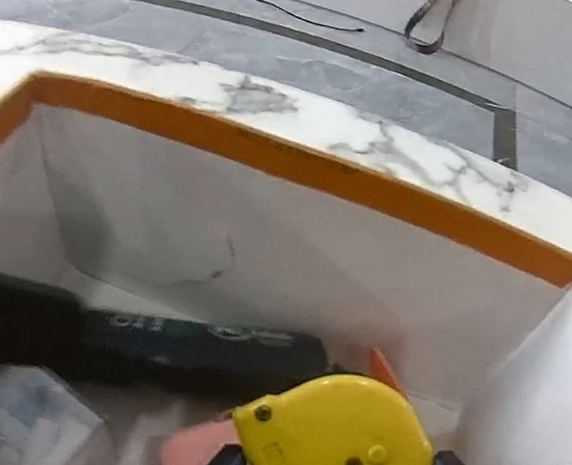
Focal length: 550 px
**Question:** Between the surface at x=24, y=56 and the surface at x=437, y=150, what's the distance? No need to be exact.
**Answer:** About 340 mm.

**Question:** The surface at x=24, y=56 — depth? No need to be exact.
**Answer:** About 407 mm.

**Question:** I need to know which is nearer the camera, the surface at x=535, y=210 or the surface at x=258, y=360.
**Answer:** The surface at x=258, y=360.

